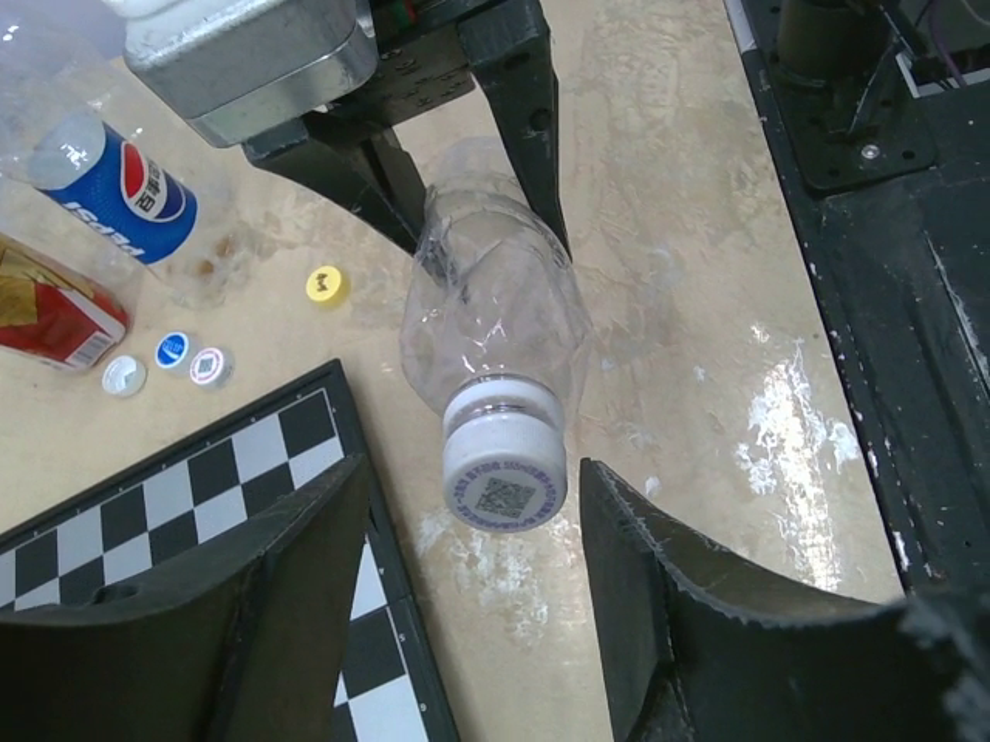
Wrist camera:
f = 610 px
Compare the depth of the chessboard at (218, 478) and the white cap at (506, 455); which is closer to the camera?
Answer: the white cap
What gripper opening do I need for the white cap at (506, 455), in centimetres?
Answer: 2.8 cm
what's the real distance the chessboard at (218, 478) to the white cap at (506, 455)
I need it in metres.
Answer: 0.316 m
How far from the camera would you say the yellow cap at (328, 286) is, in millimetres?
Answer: 430 mm
